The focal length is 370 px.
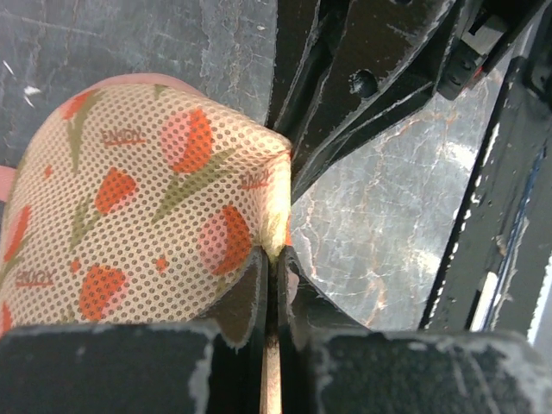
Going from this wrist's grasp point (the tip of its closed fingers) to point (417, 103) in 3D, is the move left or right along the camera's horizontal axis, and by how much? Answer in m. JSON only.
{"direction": "right", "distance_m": 0.060}

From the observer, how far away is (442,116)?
329 millimetres

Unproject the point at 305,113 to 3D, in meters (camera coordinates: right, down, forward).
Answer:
(0.011, -0.033, 0.133)

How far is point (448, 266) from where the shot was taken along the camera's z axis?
1.071 ft

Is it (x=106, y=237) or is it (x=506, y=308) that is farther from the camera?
(x=506, y=308)

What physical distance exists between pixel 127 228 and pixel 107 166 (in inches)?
1.18

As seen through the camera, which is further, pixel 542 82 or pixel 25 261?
pixel 542 82

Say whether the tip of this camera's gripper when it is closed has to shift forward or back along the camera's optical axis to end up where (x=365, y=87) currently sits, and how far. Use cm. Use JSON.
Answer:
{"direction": "back", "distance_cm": 4.2}

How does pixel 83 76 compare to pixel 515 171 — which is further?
pixel 515 171

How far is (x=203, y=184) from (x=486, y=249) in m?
0.29

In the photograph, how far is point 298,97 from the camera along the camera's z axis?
12.9 cm

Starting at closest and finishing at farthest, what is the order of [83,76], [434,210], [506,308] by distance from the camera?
[83,76] < [434,210] < [506,308]

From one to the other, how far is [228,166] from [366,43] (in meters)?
0.07

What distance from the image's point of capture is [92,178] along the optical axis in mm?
157

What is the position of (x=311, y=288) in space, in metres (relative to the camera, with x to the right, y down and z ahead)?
(0.010, 0.022, 0.099)

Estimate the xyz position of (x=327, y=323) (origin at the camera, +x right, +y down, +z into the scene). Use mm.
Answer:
(11, 24, 77)

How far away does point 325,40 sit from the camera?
0.364 feet

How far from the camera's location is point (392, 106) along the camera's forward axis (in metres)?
0.14

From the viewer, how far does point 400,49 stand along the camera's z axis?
3.46 inches

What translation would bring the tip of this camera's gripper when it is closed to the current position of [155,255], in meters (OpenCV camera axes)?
(-0.046, 0.000, -0.004)

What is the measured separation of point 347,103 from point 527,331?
0.36 m

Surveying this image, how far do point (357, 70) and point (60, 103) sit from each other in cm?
20.3

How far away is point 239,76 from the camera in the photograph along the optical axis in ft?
0.88

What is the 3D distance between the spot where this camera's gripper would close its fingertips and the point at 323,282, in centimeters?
14.8

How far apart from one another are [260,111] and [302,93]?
0.494ft

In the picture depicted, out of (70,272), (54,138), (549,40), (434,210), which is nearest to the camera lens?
(70,272)

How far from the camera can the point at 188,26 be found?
0.846 ft
